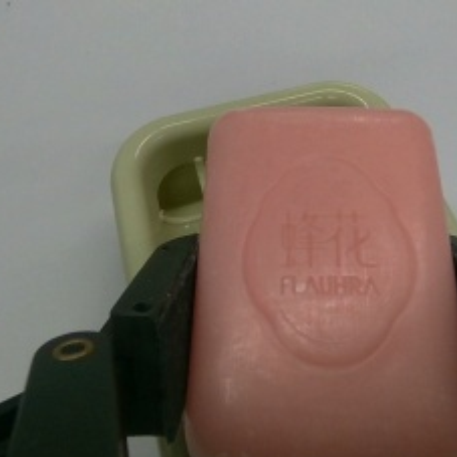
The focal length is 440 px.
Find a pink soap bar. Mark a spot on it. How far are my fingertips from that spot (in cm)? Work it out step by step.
Where the fingertips would meet: at (309, 270), depth ≈ 11.4 cm
Pink soap bar: at (333, 391), depth ≈ 6.8 cm
Forward = object depth - fingertip depth = 6.8 - 11.4 = -4.6 cm
Right of the fingertips ≈ 0.0 cm
Down from the fingertips ≈ 1.6 cm
Straight-line distance = sqrt(forward^2 + right^2 + down^2) = sqrt((-4.6)^2 + 0.0^2 + 1.6^2) = 4.9 cm
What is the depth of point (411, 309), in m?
0.072
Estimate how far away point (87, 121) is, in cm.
16.7
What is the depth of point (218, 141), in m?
0.085
